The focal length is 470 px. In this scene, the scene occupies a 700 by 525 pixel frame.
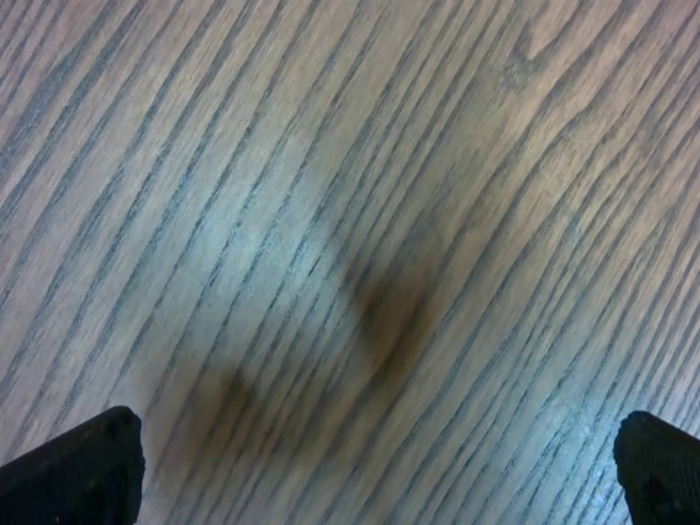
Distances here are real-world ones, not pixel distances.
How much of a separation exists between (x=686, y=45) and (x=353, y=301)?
0.139m

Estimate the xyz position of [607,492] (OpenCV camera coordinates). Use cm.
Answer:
(8.4, 7.5, 14.6)

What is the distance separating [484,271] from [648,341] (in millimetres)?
59

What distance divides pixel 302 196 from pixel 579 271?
91mm

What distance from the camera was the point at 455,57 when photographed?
0.483 feet

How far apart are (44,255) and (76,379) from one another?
3.8 cm

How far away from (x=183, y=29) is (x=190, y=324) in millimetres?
89

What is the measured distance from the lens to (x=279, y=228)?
0.483 ft

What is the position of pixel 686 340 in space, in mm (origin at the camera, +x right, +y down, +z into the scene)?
(111, 26, 146)

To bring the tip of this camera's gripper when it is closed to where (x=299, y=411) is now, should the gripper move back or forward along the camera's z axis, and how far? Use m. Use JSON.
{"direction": "forward", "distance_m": 0.052}

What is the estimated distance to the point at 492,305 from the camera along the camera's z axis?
0.147 metres

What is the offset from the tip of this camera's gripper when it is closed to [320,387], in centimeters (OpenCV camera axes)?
(-1.7, 0.4, 5.2)

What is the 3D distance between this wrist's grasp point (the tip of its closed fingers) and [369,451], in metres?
0.058

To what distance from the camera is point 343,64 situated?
147 mm

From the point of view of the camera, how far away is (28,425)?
147mm

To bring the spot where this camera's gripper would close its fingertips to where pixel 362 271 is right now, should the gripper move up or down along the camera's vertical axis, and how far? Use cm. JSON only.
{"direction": "up", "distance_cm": 3.2}

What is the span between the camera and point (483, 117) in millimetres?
147

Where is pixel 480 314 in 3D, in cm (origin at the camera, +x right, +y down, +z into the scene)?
(4.1, 1.6, 14.7)

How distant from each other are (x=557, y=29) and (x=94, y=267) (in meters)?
0.163

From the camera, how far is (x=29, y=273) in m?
0.147

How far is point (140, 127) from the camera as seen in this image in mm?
147

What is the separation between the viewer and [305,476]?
147 mm
